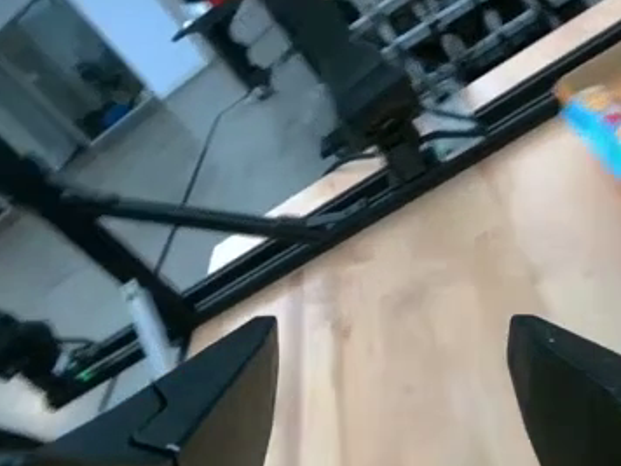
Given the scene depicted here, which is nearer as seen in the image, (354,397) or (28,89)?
(354,397)

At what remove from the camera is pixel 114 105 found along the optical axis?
18.416 ft

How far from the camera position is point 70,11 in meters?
5.237

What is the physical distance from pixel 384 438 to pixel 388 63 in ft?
1.208

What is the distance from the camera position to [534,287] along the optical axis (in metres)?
0.442

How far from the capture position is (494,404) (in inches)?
15.32

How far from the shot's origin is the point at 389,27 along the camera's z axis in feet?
6.941

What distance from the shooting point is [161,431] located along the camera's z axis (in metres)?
0.062

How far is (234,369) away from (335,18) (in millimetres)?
547

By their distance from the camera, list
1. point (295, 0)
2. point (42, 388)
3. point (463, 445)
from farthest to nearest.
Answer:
point (42, 388) > point (295, 0) > point (463, 445)

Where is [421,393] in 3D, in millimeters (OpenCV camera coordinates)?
(88, 127, 438)

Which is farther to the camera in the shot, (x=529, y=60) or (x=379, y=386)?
(x=529, y=60)

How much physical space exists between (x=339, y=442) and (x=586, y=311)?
0.218 meters

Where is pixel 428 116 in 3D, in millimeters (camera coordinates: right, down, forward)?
(143, -141, 675)

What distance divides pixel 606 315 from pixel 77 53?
5.814 m

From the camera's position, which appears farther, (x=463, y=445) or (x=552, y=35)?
(x=552, y=35)

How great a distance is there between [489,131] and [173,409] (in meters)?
0.596

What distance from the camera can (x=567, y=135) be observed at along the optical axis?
0.551 meters

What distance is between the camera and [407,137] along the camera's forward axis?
625mm

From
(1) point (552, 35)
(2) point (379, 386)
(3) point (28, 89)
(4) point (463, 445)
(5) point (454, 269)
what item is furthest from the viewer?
(3) point (28, 89)

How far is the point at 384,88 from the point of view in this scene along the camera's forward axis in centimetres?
57.3

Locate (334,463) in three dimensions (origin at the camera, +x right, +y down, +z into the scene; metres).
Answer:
(0.019, 0.183, 0.443)

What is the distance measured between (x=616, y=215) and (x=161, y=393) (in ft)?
1.483
